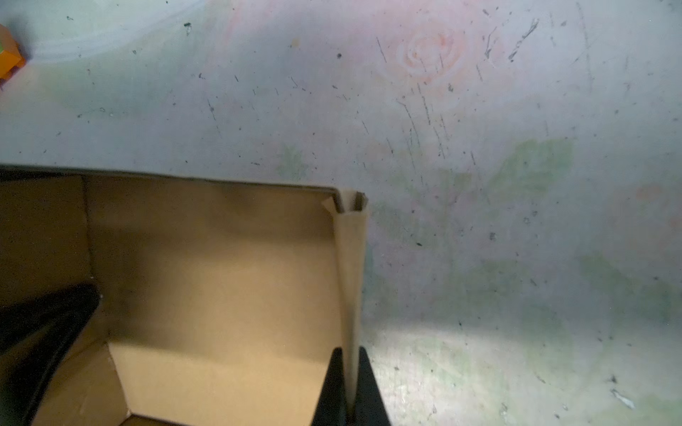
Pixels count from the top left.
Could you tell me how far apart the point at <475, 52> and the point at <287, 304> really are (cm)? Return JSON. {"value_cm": 18.1}
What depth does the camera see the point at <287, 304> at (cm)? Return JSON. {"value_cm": 12.9}
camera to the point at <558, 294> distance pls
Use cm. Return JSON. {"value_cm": 13.4}
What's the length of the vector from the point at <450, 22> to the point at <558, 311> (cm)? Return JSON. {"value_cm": 17.4}
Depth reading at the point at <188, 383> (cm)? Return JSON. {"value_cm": 14.4}
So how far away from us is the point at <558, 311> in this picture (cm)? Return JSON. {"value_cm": 13.3}
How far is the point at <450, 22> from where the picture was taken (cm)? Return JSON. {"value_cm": 15.2}
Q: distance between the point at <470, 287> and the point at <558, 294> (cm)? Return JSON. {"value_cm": 4.7}
